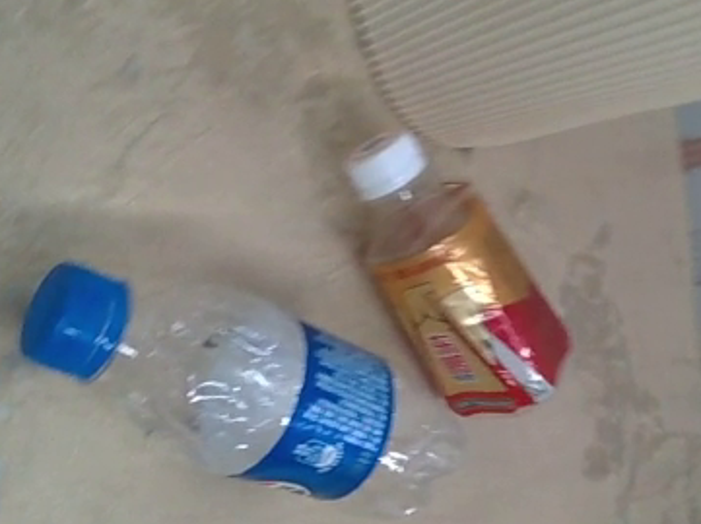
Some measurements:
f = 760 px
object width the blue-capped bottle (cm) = 5.3
